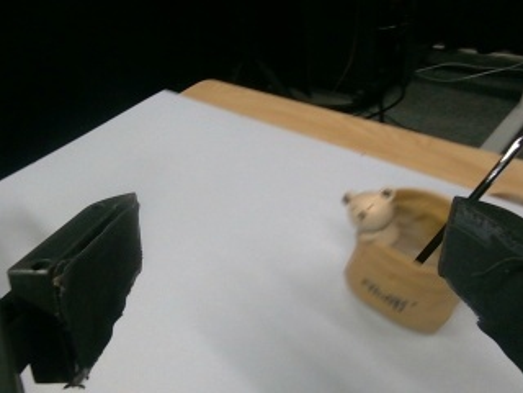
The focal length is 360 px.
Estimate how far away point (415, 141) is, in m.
0.451
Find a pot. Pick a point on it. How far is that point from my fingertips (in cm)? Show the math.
Where the fingertips would meet: at (282, 217), depth ≈ 11.2 cm
Pot: at (397, 277), depth ≈ 22.5 cm
Ahead = object depth − fingertip depth = 22.5 − 11.2 = 11.3 cm
Right of the fingertips ≈ 8.2 cm
Down from the fingertips ≈ 4.5 cm
Total distance = √(ahead² + right² + down²) = √(11.3² + 8.2² + 4.5²) = 14.7 cm
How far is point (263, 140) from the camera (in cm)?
47.3
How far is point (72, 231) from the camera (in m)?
0.072
